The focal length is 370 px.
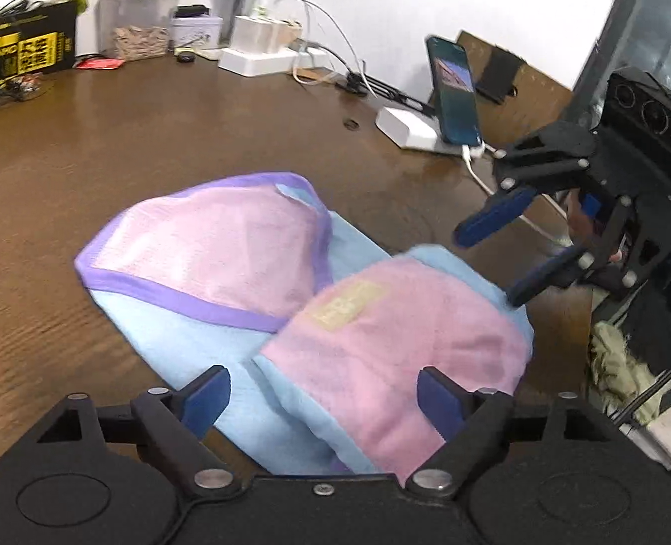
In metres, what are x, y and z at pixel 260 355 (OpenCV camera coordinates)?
(-0.035, 0.039, 0.169)

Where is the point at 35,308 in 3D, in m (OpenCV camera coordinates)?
(-0.164, 0.019, 0.153)

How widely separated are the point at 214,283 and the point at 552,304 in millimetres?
289

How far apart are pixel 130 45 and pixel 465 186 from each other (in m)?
0.536

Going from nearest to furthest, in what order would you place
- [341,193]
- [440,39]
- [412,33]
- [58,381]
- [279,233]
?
[58,381] → [279,233] → [341,193] → [440,39] → [412,33]

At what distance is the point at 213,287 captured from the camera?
20.0cm

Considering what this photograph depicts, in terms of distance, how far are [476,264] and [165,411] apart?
0.279 meters

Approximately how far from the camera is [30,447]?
0.165ft

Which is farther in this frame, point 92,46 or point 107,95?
point 92,46

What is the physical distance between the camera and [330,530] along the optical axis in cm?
4.5

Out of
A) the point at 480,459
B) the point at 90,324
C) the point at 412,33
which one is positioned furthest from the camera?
the point at 412,33

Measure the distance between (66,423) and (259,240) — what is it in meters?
0.180

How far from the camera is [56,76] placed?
36.7cm

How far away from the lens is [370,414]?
15.5cm

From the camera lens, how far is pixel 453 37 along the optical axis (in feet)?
3.340

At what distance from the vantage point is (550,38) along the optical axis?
2.929 feet

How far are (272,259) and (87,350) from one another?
0.408 feet

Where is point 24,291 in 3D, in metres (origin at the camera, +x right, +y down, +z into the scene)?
(-0.178, 0.010, 0.157)

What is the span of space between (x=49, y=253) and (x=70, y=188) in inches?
2.82

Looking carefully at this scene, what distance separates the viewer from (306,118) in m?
0.418

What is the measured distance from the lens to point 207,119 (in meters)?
0.351

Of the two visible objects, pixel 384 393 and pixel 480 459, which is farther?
pixel 384 393
